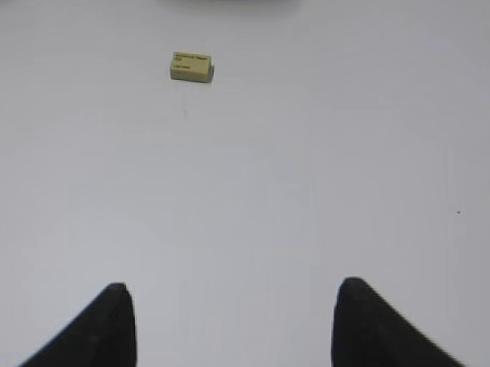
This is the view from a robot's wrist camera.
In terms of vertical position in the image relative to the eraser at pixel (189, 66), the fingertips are further down.
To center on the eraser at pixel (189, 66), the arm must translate left.
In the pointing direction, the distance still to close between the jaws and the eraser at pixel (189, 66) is 13.7 inches.
